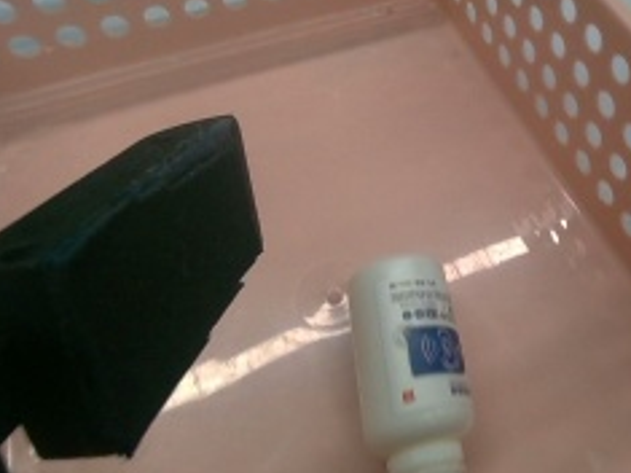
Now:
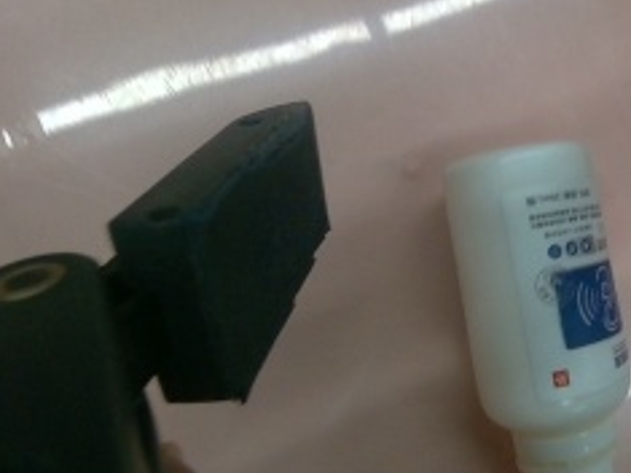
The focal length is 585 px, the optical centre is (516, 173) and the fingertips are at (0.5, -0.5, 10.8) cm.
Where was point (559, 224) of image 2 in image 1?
[411, 299]
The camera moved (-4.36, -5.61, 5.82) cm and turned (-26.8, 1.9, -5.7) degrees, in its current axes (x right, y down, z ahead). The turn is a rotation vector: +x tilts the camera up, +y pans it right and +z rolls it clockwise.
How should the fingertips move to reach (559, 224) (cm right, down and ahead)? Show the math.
Same point in image 1: (411, 299)
Lens distortion: small
With the camera's turn undone = (411, 299) rotated by (26.8, -1.9, 5.7) degrees = (391, 8)
Disparity in y = 8 - 224 = -216 px
Pixels from centre = 8 - 173 = -165 px
Depth = (focal length * move down - pixels from centre * move ahead) / disparity = (585 * (-5.61) - (-165) * 5.82) / (-216) = (-3281.85 - (-960.3)) / (-216) = -2321.55 / (-216) = 10.7 cm
Right of the camera = (x - centre x) * depth / focal length = (559 - 516) * 10.7 / 585 = 0.8 cm
Down from the camera = (y - centre y) * depth / focal length = (224 - 173) * 10.7 / 585 = 0.9 cm
From the fingertips = (right, down, depth) - fingertips = (0.8, 0.9, 10.7) - (0.5, -0.5, 10.8) = (0.3, 1.4, -0.1) cm
Between the fingers? maybe
